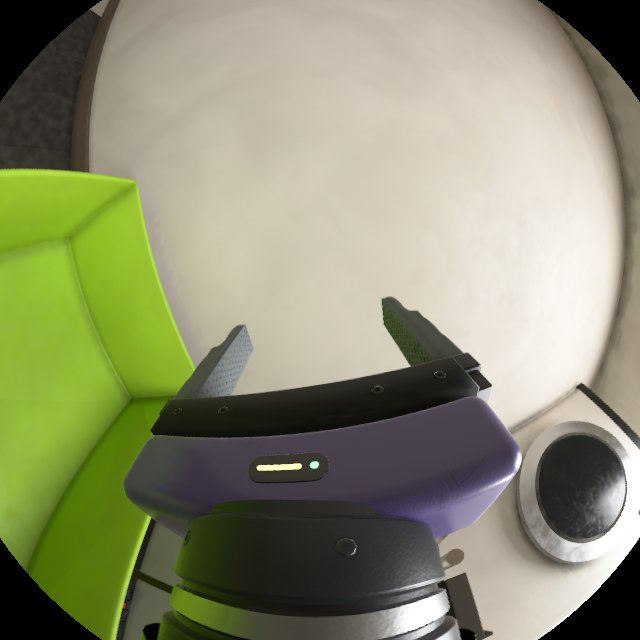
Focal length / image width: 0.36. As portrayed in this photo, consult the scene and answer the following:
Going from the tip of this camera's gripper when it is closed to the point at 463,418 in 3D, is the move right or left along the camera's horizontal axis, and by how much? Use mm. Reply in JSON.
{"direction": "right", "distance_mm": 40}

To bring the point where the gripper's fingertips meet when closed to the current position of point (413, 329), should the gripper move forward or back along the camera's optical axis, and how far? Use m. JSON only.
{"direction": "back", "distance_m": 0.066}

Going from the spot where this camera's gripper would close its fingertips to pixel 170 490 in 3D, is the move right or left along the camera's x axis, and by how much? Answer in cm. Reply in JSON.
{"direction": "left", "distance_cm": 3.3}

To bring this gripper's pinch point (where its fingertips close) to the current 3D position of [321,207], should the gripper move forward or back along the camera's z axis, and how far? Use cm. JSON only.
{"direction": "forward", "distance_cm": 29.0}

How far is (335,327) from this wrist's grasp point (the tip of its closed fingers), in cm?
40.0

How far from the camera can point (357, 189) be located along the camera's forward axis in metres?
0.46

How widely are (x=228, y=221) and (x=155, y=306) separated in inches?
10.72

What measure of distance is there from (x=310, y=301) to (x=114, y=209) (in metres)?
0.57

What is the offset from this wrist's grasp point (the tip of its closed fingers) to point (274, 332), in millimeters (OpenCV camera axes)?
(-111, 28, 397)

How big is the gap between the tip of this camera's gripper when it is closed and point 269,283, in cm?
37.9

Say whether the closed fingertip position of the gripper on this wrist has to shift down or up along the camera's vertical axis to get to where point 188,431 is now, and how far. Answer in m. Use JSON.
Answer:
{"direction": "down", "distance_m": 0.032}

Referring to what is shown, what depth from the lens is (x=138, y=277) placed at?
442 millimetres

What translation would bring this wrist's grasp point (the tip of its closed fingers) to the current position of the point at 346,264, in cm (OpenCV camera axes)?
(6.5, -13.2, 34.0)

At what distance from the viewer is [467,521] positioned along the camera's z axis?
4.0 cm

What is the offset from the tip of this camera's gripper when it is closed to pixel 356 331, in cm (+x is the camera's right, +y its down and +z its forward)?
(9.7, 2.5, 40.4)

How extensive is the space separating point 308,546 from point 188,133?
2.259 feet

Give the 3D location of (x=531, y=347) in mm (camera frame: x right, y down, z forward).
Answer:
(835, 109, 650)

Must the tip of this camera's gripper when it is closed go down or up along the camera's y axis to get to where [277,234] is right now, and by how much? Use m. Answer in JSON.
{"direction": "up", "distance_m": 0.196}

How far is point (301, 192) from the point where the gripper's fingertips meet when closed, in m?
0.40

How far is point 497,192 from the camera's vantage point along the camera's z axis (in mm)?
451
